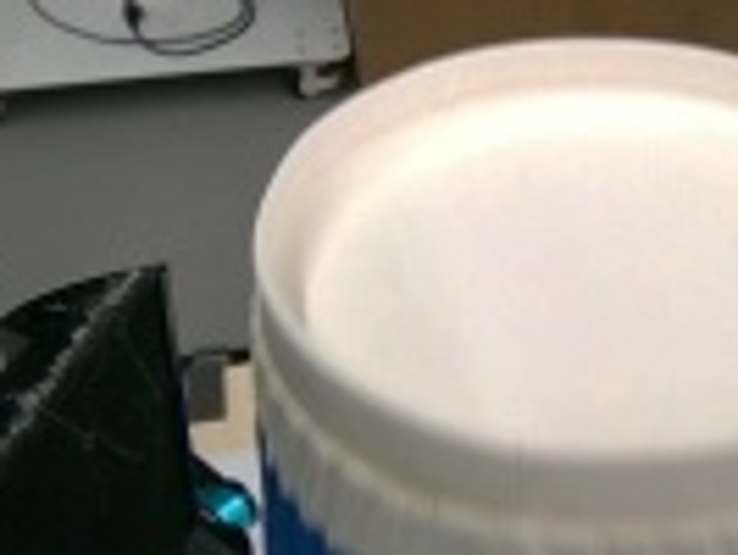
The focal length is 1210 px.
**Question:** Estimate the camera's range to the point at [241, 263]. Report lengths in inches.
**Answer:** 69.9 in.

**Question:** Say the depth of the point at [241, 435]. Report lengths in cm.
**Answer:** 59.5 cm.

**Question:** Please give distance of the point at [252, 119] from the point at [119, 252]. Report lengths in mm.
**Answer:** 393 mm.

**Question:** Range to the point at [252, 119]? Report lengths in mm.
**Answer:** 2096 mm.

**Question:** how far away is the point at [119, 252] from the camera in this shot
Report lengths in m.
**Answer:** 1.825 m.

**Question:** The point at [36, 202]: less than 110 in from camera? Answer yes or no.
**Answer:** Yes.

